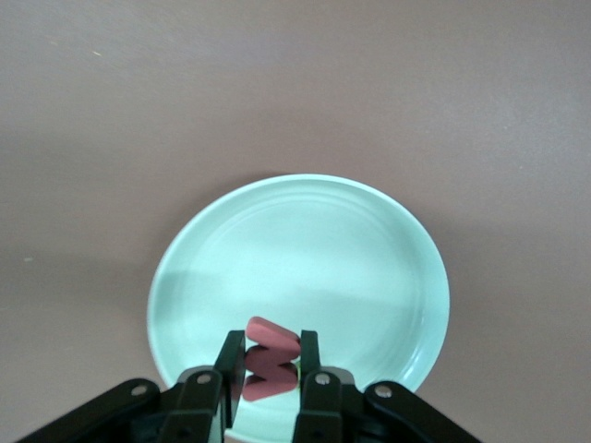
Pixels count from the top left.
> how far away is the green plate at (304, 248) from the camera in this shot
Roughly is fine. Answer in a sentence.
The depth of the green plate at (304, 248) is 241 mm.
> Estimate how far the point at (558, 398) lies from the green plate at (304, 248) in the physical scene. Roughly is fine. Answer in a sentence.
In the real scene, the green plate at (304, 248) and the point at (558, 398) are separated by 258 mm, point to point.
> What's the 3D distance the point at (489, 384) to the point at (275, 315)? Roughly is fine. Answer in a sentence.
Going straight from the point at (489, 384) to the point at (275, 315) covers 189 mm.
